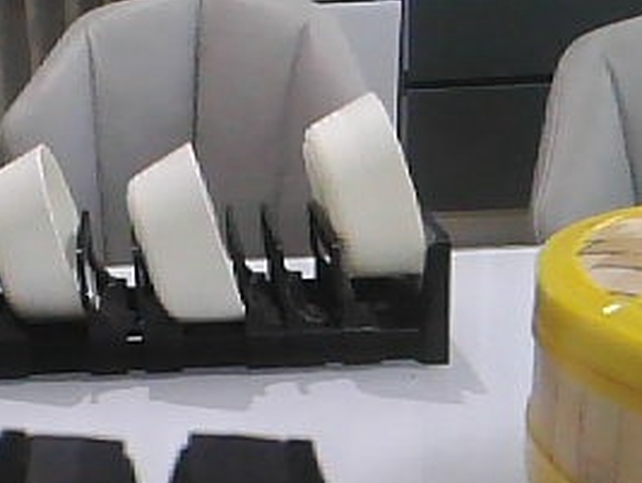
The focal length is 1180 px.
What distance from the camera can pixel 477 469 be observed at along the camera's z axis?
23.78 inches

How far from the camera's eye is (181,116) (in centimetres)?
156.6

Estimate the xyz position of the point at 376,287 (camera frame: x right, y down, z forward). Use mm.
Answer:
(34, 28, 745)

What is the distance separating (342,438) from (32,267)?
0.21m

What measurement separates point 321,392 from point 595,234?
9.78 inches

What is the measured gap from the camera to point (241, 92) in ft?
5.07

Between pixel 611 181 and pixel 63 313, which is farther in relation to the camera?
pixel 611 181

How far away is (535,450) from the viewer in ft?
1.49

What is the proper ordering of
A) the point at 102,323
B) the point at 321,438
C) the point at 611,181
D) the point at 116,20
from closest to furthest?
the point at 321,438, the point at 102,323, the point at 611,181, the point at 116,20

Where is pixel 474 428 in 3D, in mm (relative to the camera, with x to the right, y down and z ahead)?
(81, 101, 650)

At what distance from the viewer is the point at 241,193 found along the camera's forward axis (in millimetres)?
1537

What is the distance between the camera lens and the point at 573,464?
16.57 inches

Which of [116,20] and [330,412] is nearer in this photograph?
[330,412]

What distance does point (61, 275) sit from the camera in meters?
0.69

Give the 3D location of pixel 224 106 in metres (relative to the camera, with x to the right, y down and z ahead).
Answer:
(-0.126, -0.178, 1.553)

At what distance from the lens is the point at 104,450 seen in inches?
4.51

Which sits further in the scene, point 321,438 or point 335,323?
point 335,323

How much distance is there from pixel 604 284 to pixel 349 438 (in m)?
0.24

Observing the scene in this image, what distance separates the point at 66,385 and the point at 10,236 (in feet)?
0.31

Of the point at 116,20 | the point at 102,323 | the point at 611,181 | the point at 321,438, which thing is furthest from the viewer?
the point at 116,20

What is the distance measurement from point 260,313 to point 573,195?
0.41 metres

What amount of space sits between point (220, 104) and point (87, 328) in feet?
2.88

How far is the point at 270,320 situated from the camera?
0.74 metres
